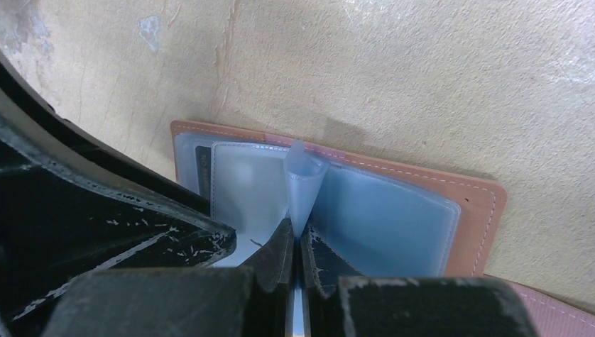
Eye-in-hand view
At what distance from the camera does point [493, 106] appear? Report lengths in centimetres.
roughly 10.1 cm
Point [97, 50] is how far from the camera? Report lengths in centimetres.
roughly 18.9 cm
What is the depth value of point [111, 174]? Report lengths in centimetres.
roughly 10.2 cm
